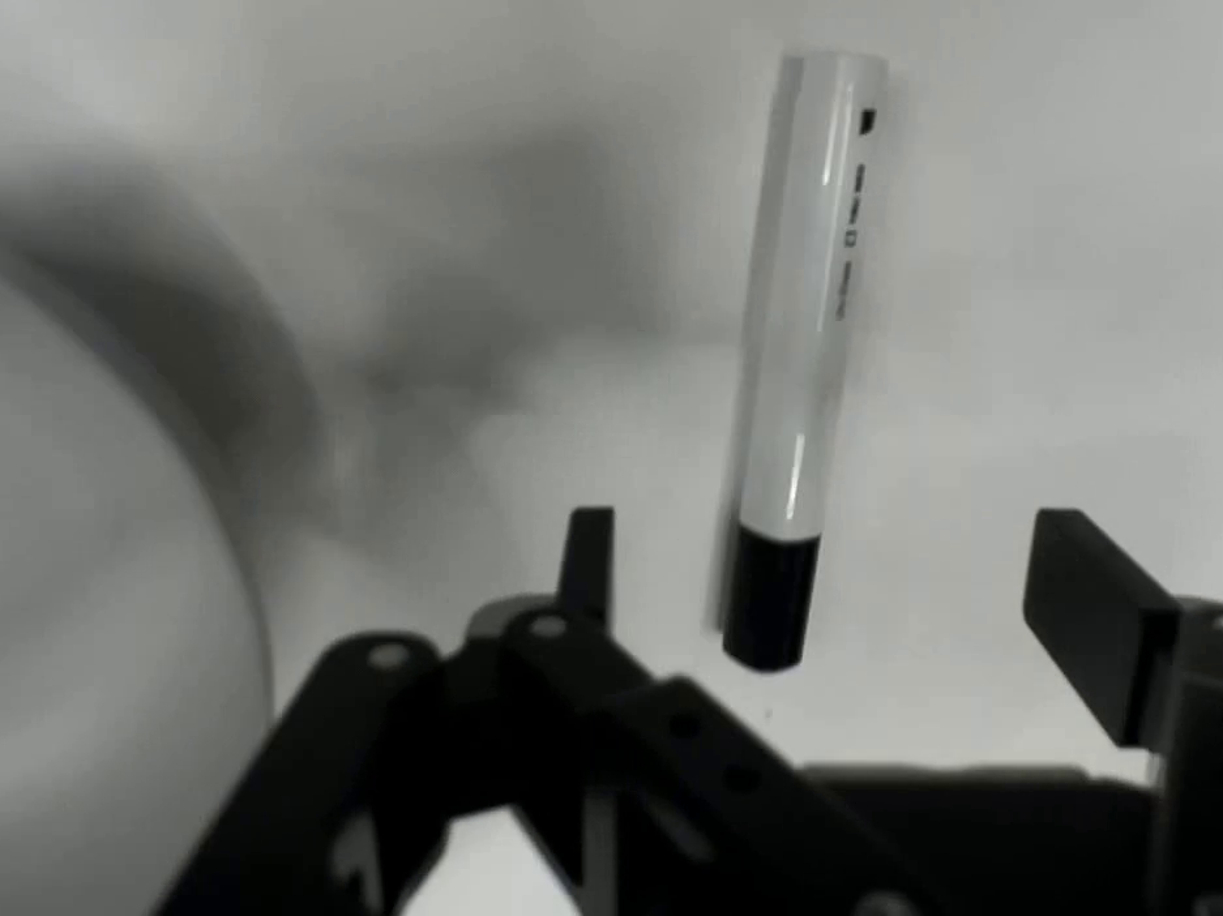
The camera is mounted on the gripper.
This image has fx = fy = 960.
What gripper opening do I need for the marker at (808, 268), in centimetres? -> 2.1 centimetres.
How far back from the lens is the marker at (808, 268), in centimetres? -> 21.9 centimetres.
